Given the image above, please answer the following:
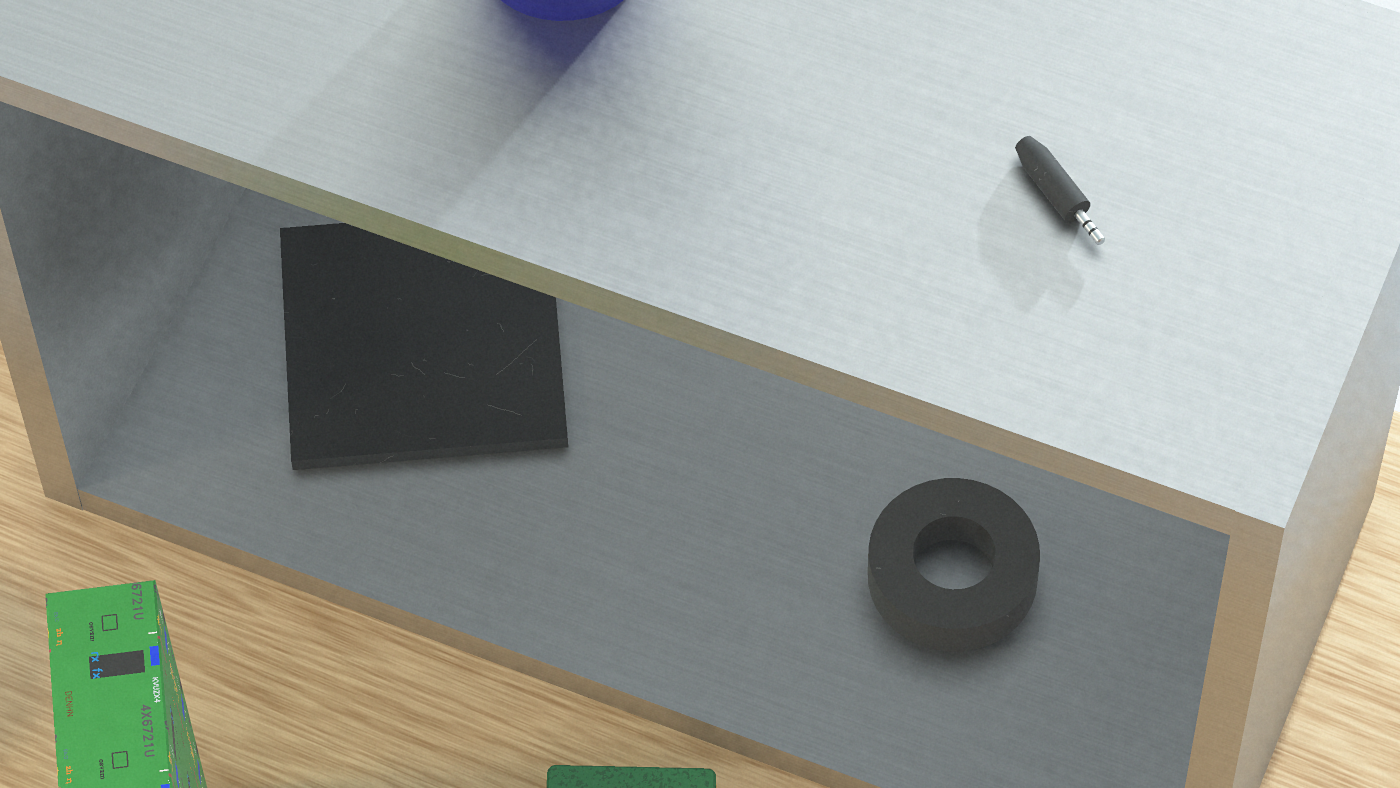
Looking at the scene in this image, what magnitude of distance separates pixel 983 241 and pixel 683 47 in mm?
126

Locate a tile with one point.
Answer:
(412, 354)

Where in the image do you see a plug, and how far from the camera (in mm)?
(1056, 185), 1490 mm

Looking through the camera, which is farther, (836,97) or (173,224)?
(173,224)

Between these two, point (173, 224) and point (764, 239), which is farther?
point (173, 224)

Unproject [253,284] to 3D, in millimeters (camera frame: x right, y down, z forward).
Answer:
(-181, -44, 1836)

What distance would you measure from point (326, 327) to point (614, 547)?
152mm

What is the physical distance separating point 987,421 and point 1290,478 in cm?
9.8

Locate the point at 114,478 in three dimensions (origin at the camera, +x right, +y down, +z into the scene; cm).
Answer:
(-23.1, 3.3, 179.1)

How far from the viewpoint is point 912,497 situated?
1760 mm

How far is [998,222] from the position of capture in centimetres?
149.5

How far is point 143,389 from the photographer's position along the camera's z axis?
5.943ft

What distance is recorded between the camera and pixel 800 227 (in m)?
1.495

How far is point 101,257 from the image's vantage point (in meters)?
1.726

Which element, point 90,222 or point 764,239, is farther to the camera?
point 90,222

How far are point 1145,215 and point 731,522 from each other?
33.0 cm

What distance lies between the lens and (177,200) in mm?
1786

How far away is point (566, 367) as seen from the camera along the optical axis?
1.814 m

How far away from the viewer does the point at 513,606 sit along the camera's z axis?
1.759 m
